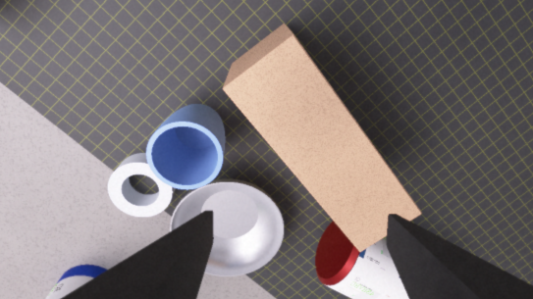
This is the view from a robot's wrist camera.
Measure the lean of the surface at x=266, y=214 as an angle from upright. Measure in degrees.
57
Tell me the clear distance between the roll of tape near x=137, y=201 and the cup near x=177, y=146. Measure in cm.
1.9
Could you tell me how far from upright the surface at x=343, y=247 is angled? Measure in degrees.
0
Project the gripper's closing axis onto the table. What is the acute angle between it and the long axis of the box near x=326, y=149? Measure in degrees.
52
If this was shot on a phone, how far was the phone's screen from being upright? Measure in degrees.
65
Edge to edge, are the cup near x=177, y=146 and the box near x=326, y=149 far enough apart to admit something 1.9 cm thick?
Yes
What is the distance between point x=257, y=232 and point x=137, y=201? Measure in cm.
11.4
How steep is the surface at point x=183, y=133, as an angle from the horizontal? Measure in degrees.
1
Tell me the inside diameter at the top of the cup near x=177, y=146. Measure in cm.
4.7
